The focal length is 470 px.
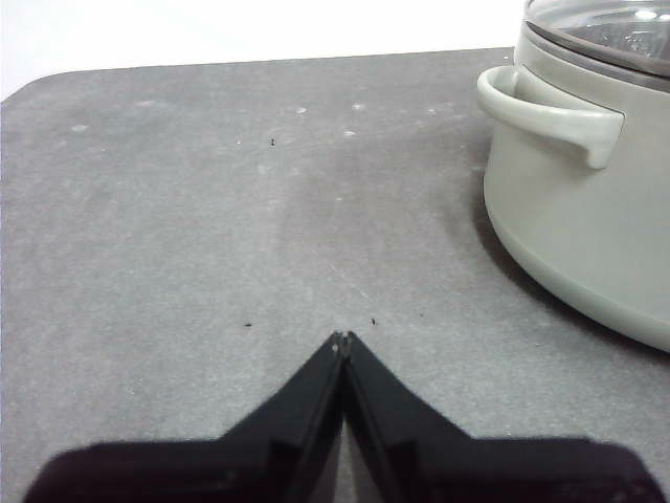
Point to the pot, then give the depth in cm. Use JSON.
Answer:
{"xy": [586, 200], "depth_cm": 21.6}

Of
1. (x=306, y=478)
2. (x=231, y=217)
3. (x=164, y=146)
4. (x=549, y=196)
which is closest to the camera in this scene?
(x=306, y=478)

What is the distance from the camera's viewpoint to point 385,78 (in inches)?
23.80

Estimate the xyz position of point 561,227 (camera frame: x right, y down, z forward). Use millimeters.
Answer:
(107, -12, 234)

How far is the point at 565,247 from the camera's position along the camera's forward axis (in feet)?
0.77

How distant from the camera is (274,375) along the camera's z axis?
0.25 meters

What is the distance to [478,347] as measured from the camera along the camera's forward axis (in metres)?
0.26

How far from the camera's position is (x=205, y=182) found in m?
0.41

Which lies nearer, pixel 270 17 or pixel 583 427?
pixel 583 427

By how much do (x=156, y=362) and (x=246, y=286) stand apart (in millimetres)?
70

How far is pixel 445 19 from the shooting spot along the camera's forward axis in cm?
67.5

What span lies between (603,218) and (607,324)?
62 mm

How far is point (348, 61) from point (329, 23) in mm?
60

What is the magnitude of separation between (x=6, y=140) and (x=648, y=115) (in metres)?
0.55

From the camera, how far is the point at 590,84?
20.0cm

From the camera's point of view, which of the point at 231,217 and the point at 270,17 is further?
the point at 270,17

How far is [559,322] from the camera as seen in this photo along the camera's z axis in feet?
0.88

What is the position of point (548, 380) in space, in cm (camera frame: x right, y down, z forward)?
(10.2, 6.4, 23.8)
